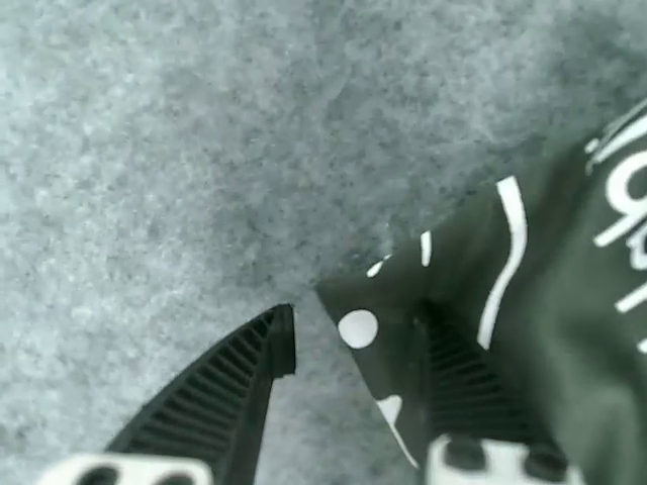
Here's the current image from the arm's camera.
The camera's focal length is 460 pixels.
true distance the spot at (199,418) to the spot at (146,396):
6.3 cm
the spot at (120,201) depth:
13.3 cm
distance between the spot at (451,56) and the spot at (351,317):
7.5 cm
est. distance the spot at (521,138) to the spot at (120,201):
11.4 cm
